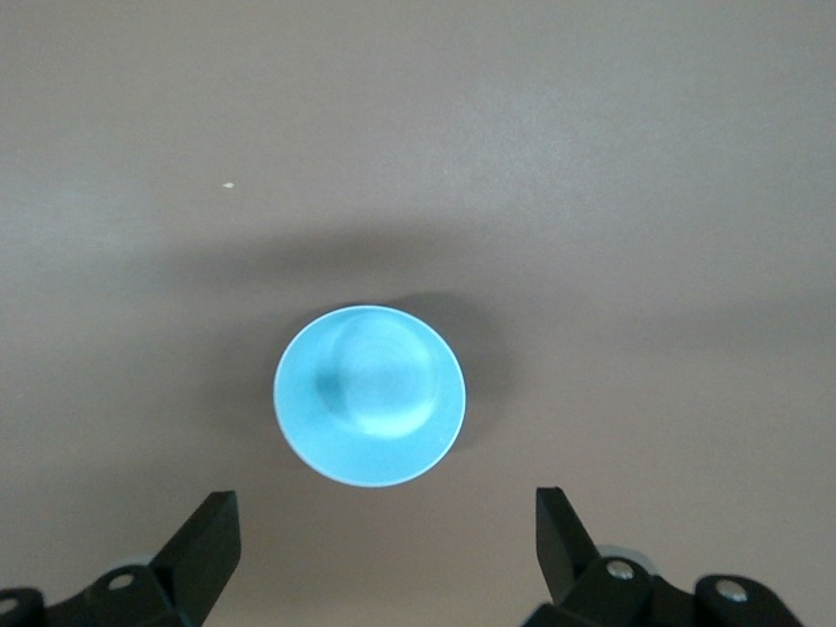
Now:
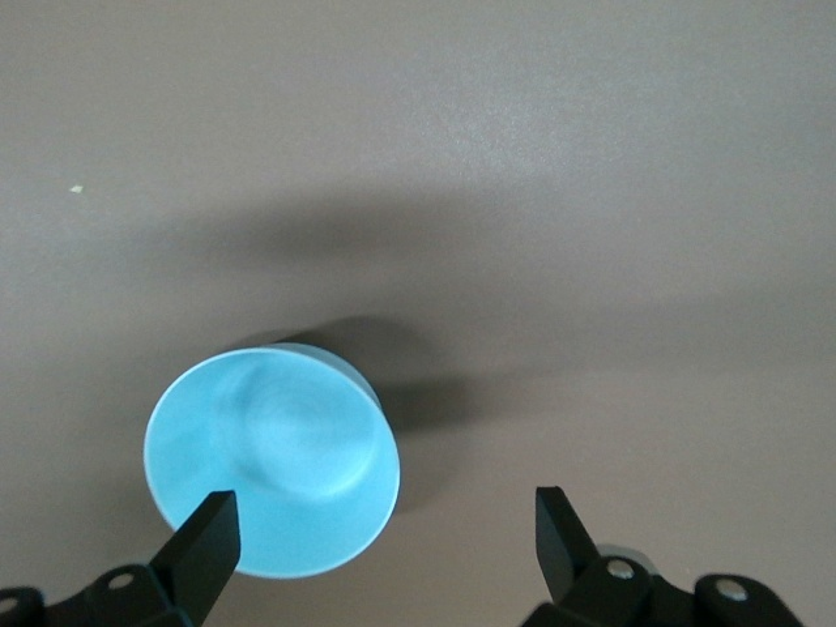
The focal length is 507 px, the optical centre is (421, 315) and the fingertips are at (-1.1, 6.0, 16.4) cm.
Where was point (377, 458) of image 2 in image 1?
[439, 406]
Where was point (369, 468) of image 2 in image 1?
[431, 415]
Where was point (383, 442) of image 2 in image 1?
[444, 395]
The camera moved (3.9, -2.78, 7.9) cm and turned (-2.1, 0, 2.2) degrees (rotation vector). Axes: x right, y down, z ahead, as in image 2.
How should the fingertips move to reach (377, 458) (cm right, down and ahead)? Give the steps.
Same point in image 1: (439, 406)
Lens distortion: small
Corrected for the turn = (439, 406) rotated by (2.1, 0, -2.2) degrees = (442, 386)
Shift in y = 386 - 458 = -72 px
Pixels from centre = 386 - 315 = 71 px
Depth = (focal length · move down - pixels from centre · move ahead) / shift = (507 · (-2.78) - 71 · 7.9) / (-72) = (-1409.46 - 560.9) / (-72) = -1970.36 / (-72) = 27.4 cm
Right of the camera = (x - centre x) · depth / focal length = (377 - 421) · 27.4 / 507 = -2.4 cm
Down from the camera = (y - centre y) · depth / focal length = (458 - 315) · 27.4 / 507 = 7.7 cm
From the fingertips = (right, down, depth) - fingertips = (-2.4, 7.7, 27.4) - (-1.1, 6.0, 16.4) = (-1.3, 1.7, 11.0) cm
Between the fingers? no
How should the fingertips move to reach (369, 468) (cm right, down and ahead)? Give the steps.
Same point in image 1: (431, 415)
Lens distortion: small
Corrected for the turn = (431, 415) rotated by (2.1, 0, -2.2) degrees = (434, 395)
Shift in y = 395 - 468 = -73 px
Pixels from centre = 395 - 315 = 80 px
Depth = (focal length · move down - pixels from centre · move ahead) / shift = (507 · (-2.78) - 80 · 7.9) / (-73) = (-1409.46 - 632) / (-73) = -2041.46 / (-73) = 28.0 cm
Right of the camera = (x - centre x) · depth / focal length = (369 - 421) · 28.0 / 507 = -2.9 cm
Down from the camera = (y - centre y) · depth / focal length = (468 - 315) · 28.0 / 507 = 8.4 cm
From the fingertips = (right, down, depth) - fingertips = (-2.9, 8.4, 28.0) - (-1.1, 6.0, 16.4) = (-1.8, 2.4, 11.6) cm
Between the fingers? no
